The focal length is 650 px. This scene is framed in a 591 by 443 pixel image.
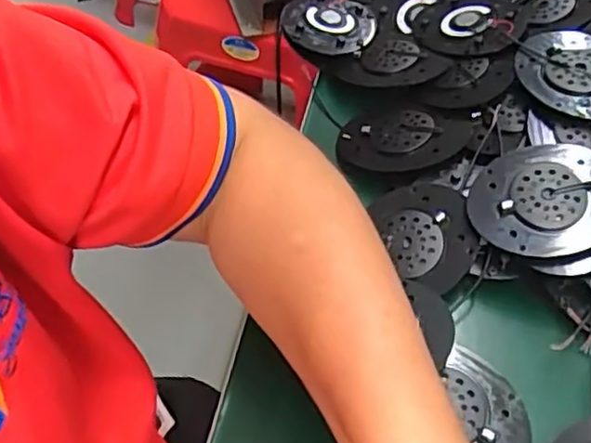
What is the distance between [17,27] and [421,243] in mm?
233

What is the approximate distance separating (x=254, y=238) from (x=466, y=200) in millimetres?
154

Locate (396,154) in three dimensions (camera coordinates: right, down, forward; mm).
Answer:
(64, -42, 405)

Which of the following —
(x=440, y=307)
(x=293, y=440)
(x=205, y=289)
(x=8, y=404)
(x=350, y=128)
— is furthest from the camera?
(x=205, y=289)

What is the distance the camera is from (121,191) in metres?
0.263

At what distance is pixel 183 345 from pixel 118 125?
1.224ft

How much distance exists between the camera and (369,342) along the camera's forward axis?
0.780 feet

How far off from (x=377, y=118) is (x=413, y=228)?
0.093 m

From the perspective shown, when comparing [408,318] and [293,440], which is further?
[293,440]

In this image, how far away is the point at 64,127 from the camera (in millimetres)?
241

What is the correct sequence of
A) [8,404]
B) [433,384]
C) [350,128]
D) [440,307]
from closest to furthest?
[433,384], [8,404], [440,307], [350,128]

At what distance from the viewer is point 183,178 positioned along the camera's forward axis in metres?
0.274

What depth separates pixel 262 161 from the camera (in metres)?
0.296

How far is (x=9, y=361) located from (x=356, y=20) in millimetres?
348

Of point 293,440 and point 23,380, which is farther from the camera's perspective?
point 293,440

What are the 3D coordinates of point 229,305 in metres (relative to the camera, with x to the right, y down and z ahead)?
(-0.058, 0.073, 0.577)

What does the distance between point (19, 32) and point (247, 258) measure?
12.1 cm

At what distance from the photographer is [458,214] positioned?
36.9cm

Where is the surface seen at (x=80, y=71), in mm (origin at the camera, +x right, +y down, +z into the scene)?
(-80, -56, 243)

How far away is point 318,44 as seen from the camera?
0.460 m

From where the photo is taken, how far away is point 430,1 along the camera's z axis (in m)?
0.490

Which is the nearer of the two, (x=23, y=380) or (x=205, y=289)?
(x=23, y=380)

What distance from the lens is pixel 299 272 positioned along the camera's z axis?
259 millimetres
